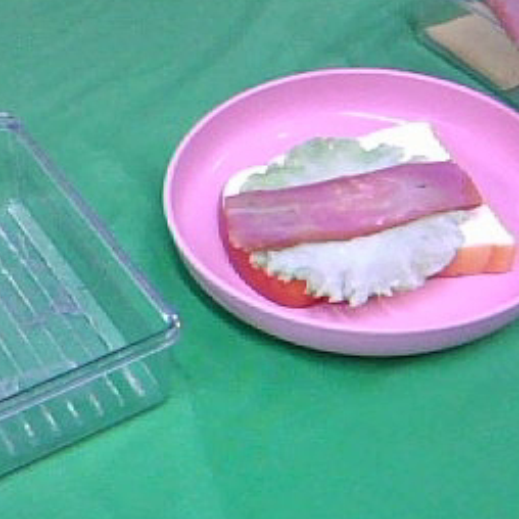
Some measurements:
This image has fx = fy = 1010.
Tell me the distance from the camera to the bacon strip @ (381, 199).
It's roughly 50.5 cm from the lens.
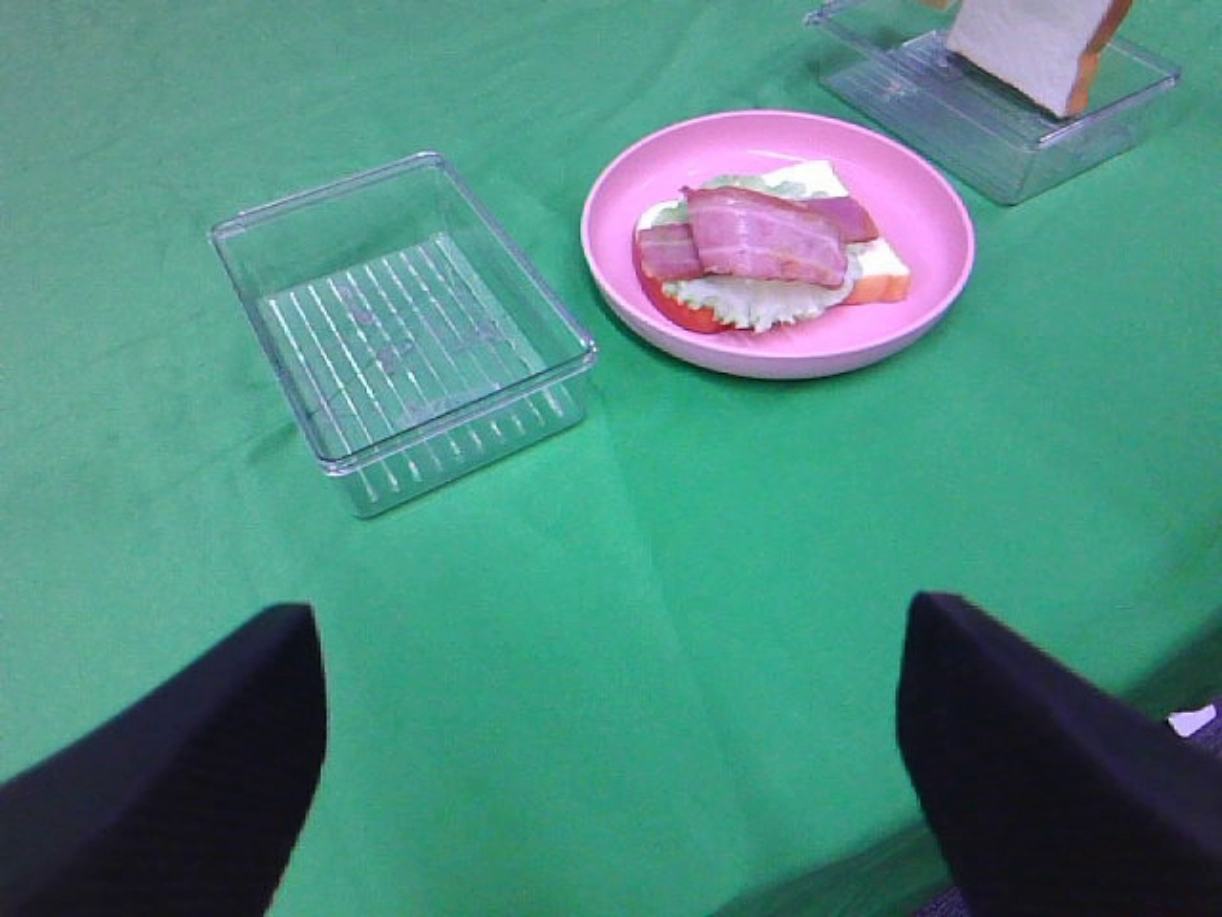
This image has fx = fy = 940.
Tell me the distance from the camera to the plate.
It's roughly 54.2 cm from the lens.
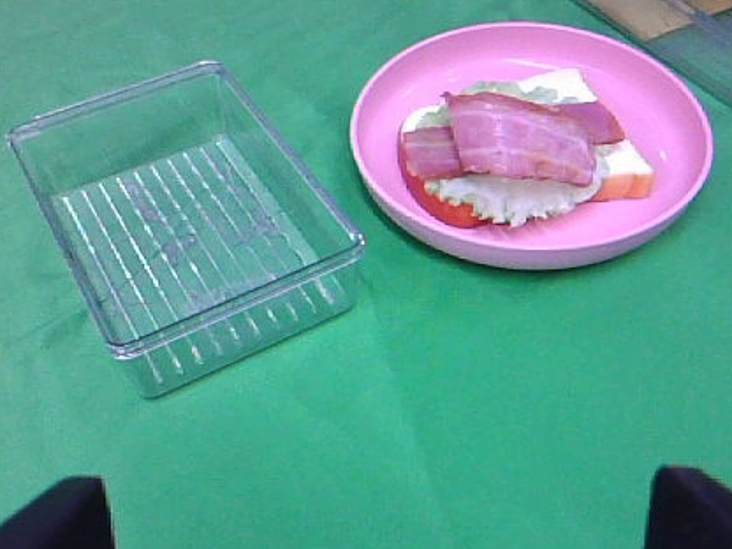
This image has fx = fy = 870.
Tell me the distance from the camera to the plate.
It's roughly 53.8 cm from the lens.
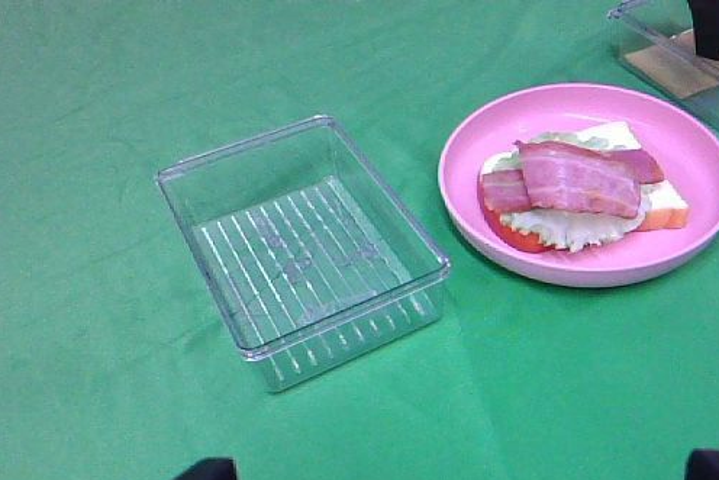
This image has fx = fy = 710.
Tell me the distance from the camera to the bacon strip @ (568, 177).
It's roughly 47.0 cm from the lens.
